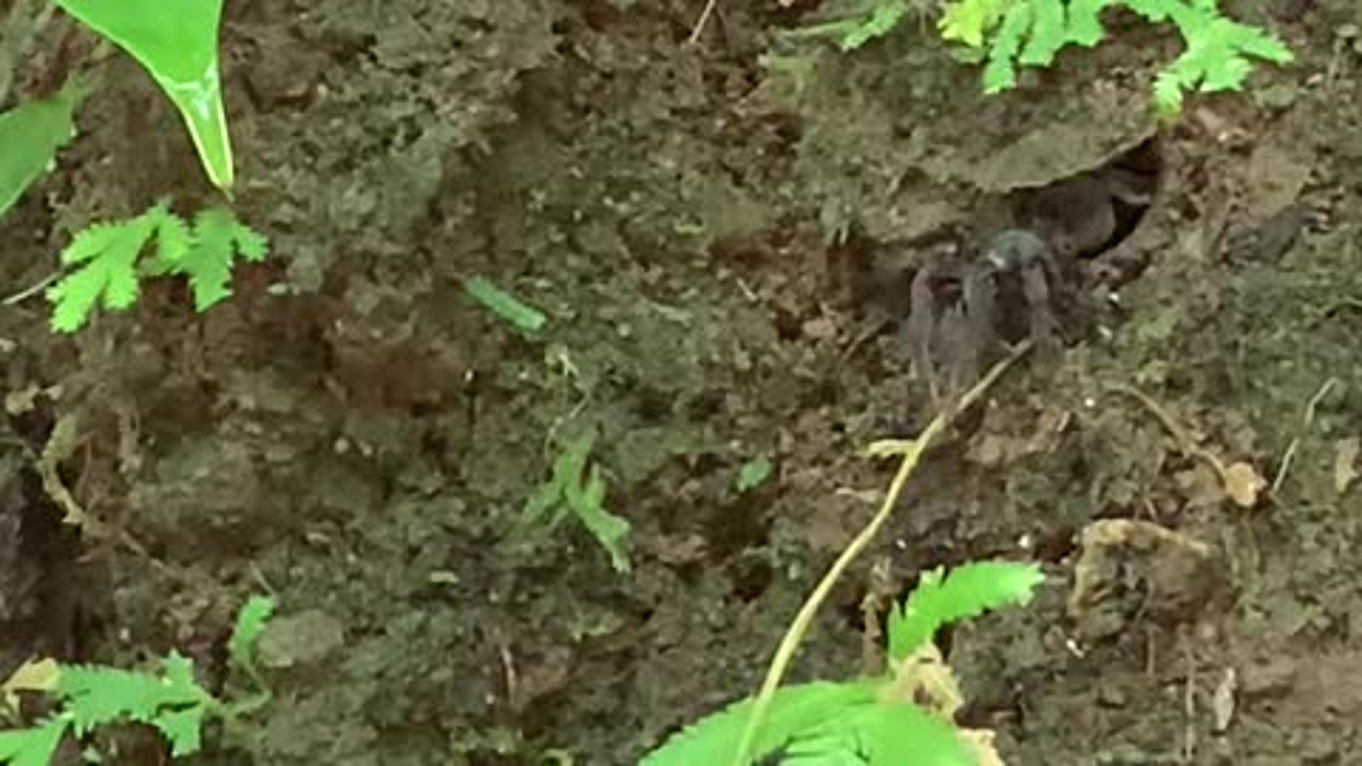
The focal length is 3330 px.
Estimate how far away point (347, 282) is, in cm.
99.5
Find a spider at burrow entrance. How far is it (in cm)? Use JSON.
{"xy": [980, 310], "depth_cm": 99.3}
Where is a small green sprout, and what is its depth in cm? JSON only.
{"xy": [129, 262], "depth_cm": 99.0}
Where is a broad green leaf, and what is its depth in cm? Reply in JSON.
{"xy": [957, 600], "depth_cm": 91.4}
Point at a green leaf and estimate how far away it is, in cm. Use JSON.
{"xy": [129, 693], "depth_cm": 97.2}
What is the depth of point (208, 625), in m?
0.991
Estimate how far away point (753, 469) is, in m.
1.006
